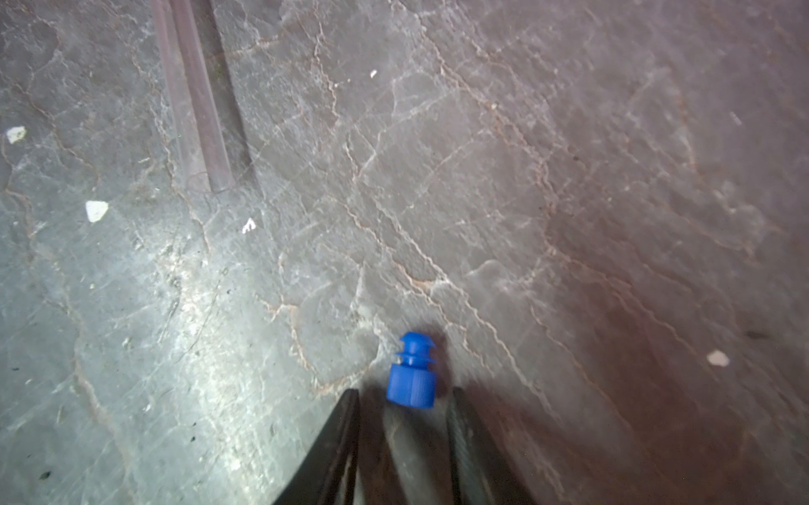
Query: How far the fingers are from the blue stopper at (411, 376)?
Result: around 0.6 in
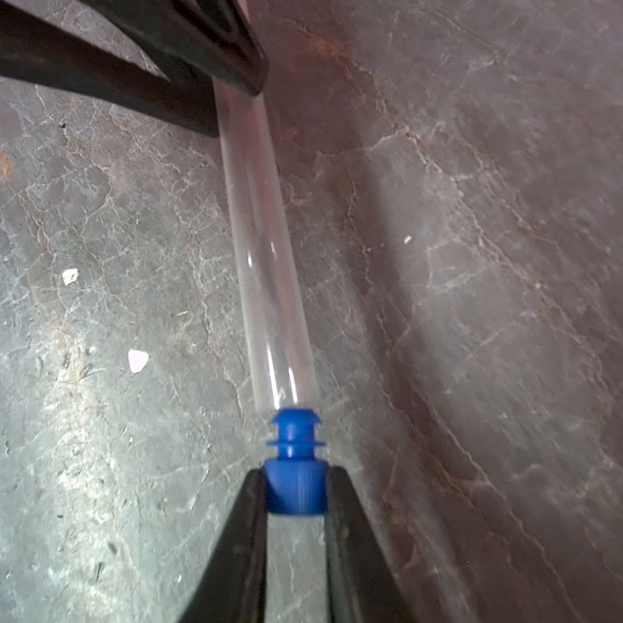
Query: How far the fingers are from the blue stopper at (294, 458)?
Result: around 0.5 in
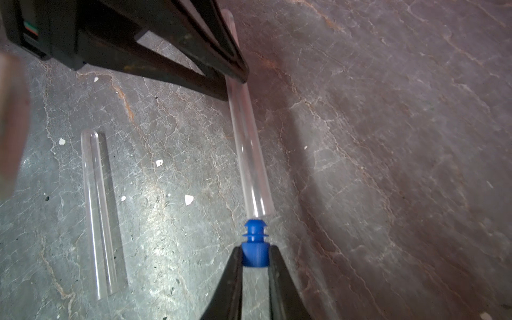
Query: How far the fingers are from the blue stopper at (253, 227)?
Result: around 0.7 in
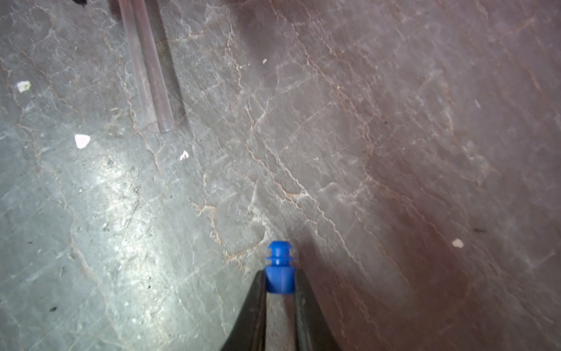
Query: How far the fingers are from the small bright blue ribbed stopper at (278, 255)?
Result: around 0.6 in
